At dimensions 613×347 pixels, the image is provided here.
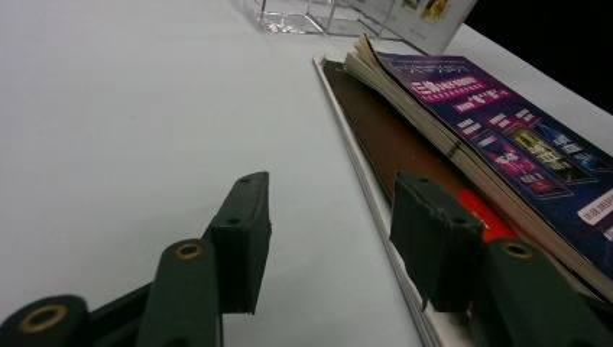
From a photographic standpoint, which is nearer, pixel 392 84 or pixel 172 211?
pixel 172 211

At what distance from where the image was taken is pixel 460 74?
322mm

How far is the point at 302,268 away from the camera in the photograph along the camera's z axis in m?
0.141

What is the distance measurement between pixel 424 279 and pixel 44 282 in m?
0.126

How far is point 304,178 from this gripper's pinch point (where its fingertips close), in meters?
0.070

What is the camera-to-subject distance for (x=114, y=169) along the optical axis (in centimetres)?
15.0

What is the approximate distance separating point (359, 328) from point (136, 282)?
8.9 centimetres

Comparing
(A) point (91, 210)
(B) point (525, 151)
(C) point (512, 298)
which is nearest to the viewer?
(C) point (512, 298)

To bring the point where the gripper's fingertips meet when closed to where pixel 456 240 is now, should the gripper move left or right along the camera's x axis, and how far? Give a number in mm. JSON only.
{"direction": "right", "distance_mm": 25}

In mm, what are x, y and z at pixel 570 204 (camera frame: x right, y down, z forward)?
(168, 20, 198)

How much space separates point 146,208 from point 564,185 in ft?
0.856

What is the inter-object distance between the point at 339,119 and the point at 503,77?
32.8cm

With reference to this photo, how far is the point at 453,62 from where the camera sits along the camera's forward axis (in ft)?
1.130

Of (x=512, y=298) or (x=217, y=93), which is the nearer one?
(x=512, y=298)

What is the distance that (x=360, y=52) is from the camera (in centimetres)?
26.9

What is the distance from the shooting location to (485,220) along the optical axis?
0.191 meters

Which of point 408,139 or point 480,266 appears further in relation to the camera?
point 408,139

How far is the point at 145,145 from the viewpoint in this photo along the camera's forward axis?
0.167 m

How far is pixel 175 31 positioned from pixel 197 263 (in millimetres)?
261

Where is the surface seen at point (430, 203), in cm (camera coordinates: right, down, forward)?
(3.2, 0.8, 8.1)

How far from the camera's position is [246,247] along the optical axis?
0.072m

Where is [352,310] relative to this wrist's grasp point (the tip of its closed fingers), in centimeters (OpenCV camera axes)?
(1.0, 5.1, 2.0)

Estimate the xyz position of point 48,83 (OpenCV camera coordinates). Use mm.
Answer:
(-148, -52, 179)

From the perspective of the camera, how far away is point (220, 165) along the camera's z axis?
171 millimetres

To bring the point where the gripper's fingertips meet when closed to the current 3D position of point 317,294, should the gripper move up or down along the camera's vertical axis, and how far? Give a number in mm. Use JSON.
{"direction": "down", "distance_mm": 44}

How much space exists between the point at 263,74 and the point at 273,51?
1.87 inches

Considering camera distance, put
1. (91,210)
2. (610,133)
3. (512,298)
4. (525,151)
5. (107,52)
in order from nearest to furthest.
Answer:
1. (512,298)
2. (91,210)
3. (107,52)
4. (525,151)
5. (610,133)
